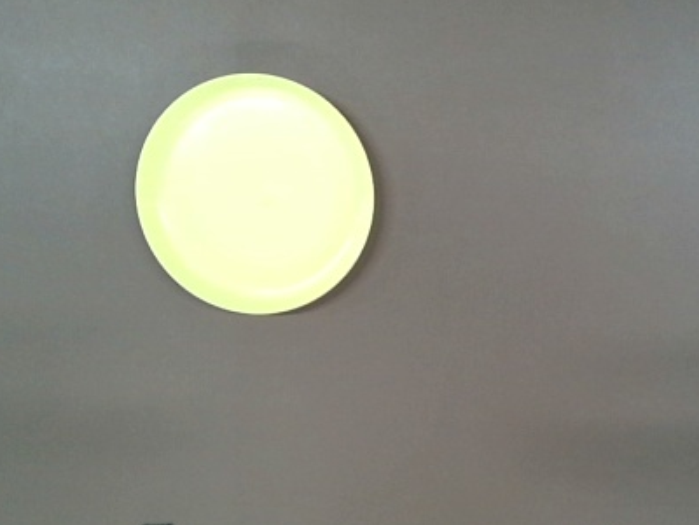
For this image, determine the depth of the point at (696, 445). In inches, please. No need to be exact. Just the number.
21

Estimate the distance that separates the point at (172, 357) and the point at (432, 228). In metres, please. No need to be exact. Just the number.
0.24

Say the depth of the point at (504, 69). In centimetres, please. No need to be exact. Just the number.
52

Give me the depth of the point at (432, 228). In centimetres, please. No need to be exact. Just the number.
54

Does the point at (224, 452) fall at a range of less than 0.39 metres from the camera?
No.

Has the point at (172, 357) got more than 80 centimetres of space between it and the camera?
No.

